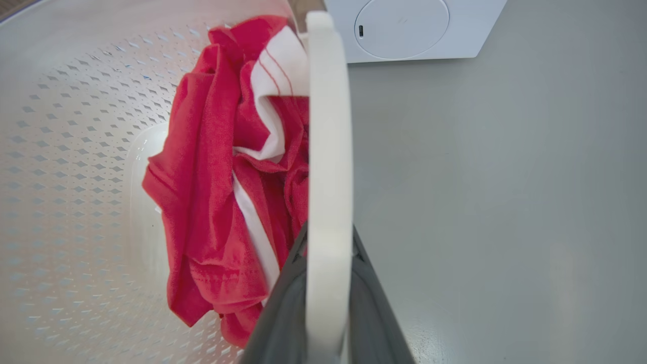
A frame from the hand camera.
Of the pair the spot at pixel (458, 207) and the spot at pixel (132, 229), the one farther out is the spot at pixel (458, 207).
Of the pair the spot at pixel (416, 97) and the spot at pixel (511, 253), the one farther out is the spot at pixel (416, 97).
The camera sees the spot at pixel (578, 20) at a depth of 32.7 cm.
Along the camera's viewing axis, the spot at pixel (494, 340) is 28.8 cm out.
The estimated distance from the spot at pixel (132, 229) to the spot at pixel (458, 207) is 38.0 cm.
